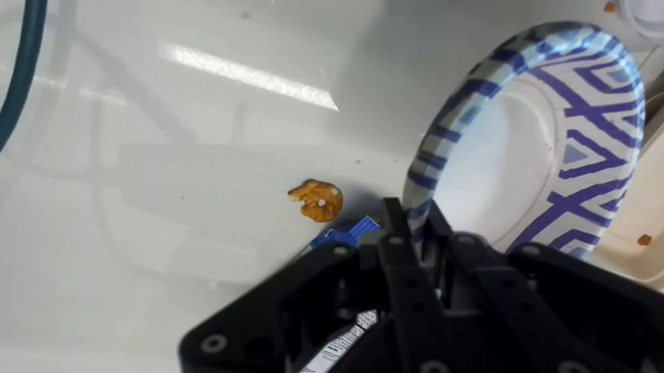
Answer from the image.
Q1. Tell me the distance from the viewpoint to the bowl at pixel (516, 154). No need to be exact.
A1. 212 mm

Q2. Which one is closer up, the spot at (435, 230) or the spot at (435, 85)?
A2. the spot at (435, 230)

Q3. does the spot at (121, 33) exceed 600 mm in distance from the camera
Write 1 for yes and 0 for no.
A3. 0

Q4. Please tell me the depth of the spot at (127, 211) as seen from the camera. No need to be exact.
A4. 302 mm

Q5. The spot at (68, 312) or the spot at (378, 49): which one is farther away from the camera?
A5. the spot at (68, 312)

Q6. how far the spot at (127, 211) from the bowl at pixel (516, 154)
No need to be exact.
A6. 276 mm

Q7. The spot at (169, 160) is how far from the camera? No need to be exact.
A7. 285 mm

